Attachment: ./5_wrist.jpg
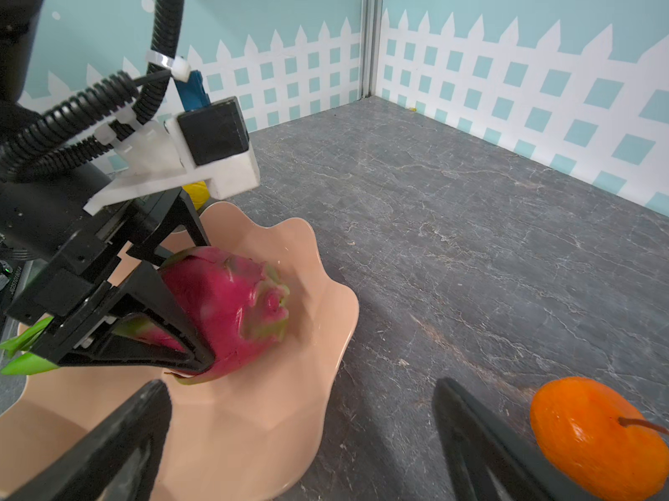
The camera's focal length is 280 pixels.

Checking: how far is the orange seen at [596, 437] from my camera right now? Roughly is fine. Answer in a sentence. The orange seen at [596, 437] is at a depth of 184 mm.
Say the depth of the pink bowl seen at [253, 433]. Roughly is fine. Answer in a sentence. The estimated depth of the pink bowl seen at [253, 433] from the camera is 189 mm.
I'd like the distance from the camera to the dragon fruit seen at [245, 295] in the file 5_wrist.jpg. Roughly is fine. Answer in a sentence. Relative to the camera, the dragon fruit seen at [245, 295] in the file 5_wrist.jpg sits at a depth of 194 mm.
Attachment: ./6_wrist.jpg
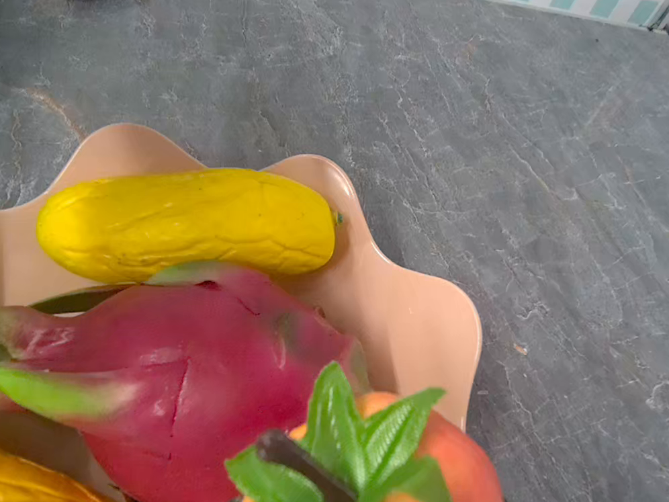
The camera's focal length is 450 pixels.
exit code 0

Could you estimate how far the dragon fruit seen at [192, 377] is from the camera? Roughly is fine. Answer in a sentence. The z-distance from the camera to the dragon fruit seen at [192, 377] is 139 mm.
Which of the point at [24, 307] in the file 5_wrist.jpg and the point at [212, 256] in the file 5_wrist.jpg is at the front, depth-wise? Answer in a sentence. From the camera's viewpoint, the closer of the point at [24, 307] in the file 5_wrist.jpg and the point at [212, 256] in the file 5_wrist.jpg is the point at [24, 307] in the file 5_wrist.jpg.
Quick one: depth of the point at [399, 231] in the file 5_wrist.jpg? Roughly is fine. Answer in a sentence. The z-distance from the camera to the point at [399, 231] in the file 5_wrist.jpg is 361 mm.
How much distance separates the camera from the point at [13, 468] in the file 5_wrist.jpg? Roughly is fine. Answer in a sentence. The scene depth at the point at [13, 468] in the file 5_wrist.jpg is 140 mm.
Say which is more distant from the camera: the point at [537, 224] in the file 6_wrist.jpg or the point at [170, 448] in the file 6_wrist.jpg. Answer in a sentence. Ranking the point at [537, 224] in the file 6_wrist.jpg and the point at [170, 448] in the file 6_wrist.jpg by depth, the farther comes out as the point at [537, 224] in the file 6_wrist.jpg.
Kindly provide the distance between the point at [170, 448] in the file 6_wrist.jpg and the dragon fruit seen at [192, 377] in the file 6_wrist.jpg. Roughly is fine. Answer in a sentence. A straight line from the point at [170, 448] in the file 6_wrist.jpg to the dragon fruit seen at [192, 377] in the file 6_wrist.jpg would be 20 mm long.
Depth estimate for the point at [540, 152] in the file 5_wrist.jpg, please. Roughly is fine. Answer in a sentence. Seen from the camera, the point at [540, 152] in the file 5_wrist.jpg lies at a depth of 495 mm.
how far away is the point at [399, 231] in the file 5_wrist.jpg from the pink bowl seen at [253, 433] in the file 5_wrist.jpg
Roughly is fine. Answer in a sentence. A straight line from the pink bowl seen at [253, 433] in the file 5_wrist.jpg to the point at [399, 231] in the file 5_wrist.jpg would be 258 mm long.
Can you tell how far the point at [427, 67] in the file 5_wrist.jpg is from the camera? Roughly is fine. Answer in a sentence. From where the picture was taken, the point at [427, 67] in the file 5_wrist.jpg is about 606 mm away.
